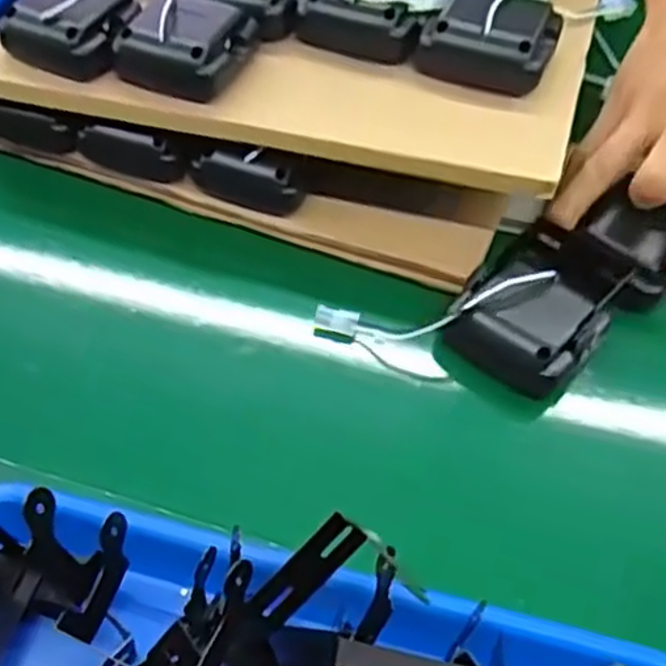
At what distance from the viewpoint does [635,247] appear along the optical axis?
50.6 centimetres

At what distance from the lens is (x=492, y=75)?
0.499 m

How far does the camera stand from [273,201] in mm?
500

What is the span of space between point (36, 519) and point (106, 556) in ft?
0.113

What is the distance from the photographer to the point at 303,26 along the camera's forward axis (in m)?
0.524

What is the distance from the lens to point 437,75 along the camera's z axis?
0.508 metres

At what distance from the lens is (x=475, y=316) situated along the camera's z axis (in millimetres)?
453

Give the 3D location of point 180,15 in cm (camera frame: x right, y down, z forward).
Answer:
(-9.3, -18.1, 49.8)

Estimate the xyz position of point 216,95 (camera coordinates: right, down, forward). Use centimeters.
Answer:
(-6.9, -13.2, 48.3)

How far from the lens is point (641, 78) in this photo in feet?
1.670

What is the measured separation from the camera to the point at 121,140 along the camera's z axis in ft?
1.663

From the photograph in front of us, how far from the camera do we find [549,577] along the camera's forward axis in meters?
0.516

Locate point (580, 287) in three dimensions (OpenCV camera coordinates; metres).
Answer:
(0.126, -0.020, 0.463)

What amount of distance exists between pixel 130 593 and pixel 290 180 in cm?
25.7

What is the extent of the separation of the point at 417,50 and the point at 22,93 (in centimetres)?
23.6
